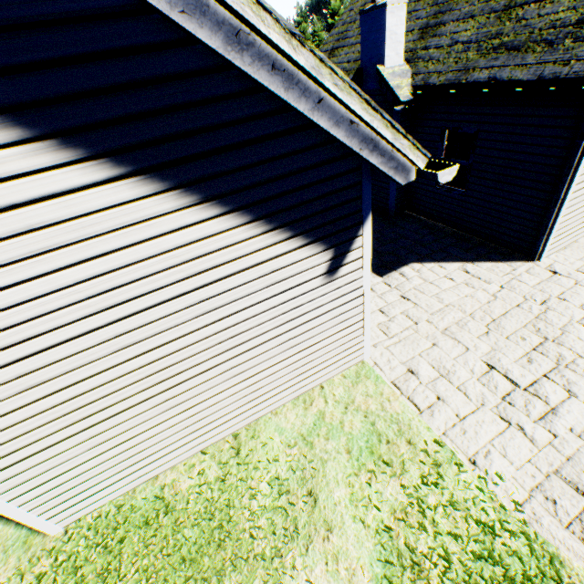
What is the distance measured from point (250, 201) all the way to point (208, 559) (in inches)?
162

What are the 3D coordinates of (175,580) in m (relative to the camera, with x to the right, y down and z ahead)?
(-1.31, 3.26, 3.29)

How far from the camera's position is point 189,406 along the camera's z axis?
12.7 ft

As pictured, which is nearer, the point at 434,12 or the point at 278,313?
the point at 278,313

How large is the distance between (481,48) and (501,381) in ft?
22.9

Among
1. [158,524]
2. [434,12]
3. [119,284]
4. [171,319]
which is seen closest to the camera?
[119,284]

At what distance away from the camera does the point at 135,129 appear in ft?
7.21

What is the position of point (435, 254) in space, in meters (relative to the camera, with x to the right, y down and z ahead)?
(3.69, -0.97, 7.50)

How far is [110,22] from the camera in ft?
6.15

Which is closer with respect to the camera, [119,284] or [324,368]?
[119,284]

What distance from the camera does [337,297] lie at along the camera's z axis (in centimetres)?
415

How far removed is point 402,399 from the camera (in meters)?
4.59

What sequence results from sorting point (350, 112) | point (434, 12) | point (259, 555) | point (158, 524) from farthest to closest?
point (434, 12) > point (158, 524) > point (259, 555) > point (350, 112)

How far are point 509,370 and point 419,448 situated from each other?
209cm

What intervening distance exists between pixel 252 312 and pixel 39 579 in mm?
4077

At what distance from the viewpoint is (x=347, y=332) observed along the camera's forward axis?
4660 millimetres

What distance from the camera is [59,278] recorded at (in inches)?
96.7

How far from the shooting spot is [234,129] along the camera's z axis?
2498 mm

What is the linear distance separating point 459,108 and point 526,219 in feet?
9.93

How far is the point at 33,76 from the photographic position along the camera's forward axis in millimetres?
1838

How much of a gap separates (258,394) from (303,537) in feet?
5.81

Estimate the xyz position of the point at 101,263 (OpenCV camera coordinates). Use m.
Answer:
(-1.66, -0.25, 2.54)
